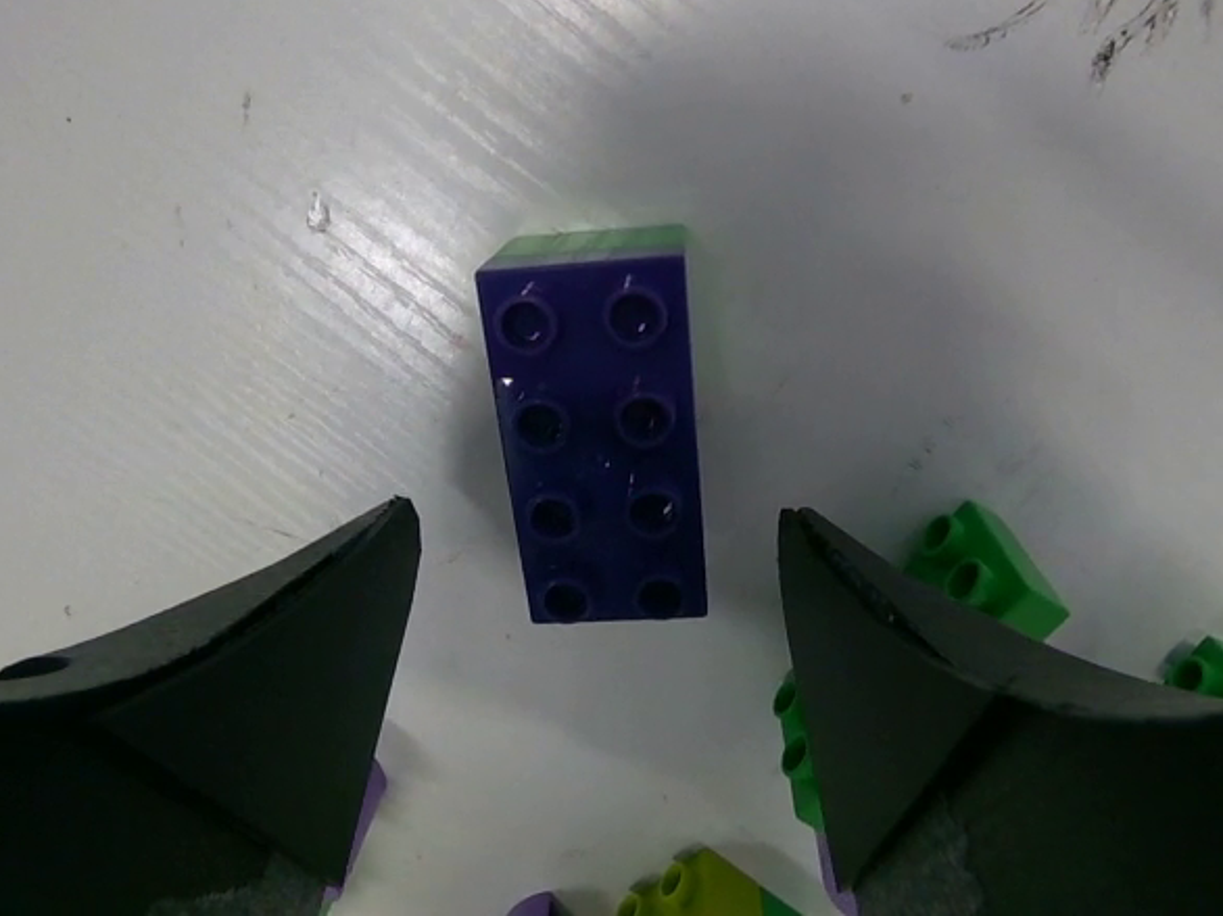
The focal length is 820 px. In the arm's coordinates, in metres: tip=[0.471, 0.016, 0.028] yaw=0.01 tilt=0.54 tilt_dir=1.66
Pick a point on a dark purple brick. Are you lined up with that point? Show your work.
Dark purple brick: at (595, 424)
Going straight down, the gripper lands at: (595, 517)
Error right in the image ≈ 0.002 m
Error up in the image ≈ 0.024 m
Image right, in the arm's axes = (cos(yaw), sin(yaw)) = (cos(0.01), sin(0.01)) = (1.000, 0.010)
Image up, in the arm's axes = (-sin(yaw), cos(yaw)) = (-0.010, 1.000)
Move = error right · image right + error up · image up = 0.002 · (1.000, 0.010) + 0.024 · (-0.010, 1.000) = (0.002, 0.024) m
New position = tip + move = (0.471, 0.016) + (0.002, 0.024) = (0.473, 0.040) m
Length of the move = √(0.002² + 0.024²) = 0.024 m
Lined up (within 0.02 m)? 0.024 ≥ 0.02, so no
